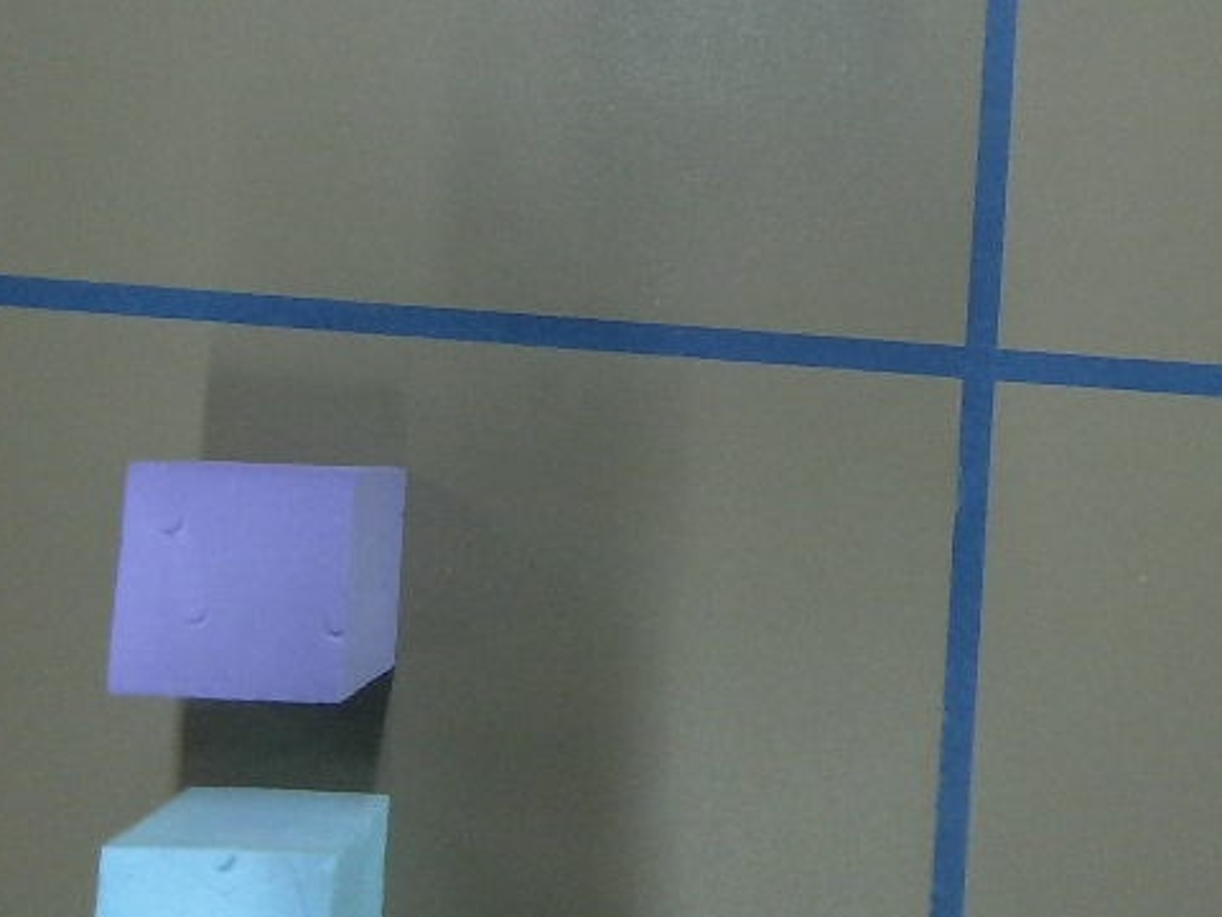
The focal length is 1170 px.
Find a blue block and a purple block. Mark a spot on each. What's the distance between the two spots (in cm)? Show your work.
Blue block: pixel (227, 859), depth ≈ 29.4 cm
Purple block: pixel (260, 566), depth ≈ 31.1 cm
Gap across the image ≈ 7.0 cm
Depth gap = 31.1 - 29.4 = 1.7 cm
Straight-line distance = sqrt(gap across the image^2 + depth gap^2) = sqrt(7.0^2 + 1.7^2) = 7.2 cm
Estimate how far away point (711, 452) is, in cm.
37.2
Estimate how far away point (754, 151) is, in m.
0.381
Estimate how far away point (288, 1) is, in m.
0.387
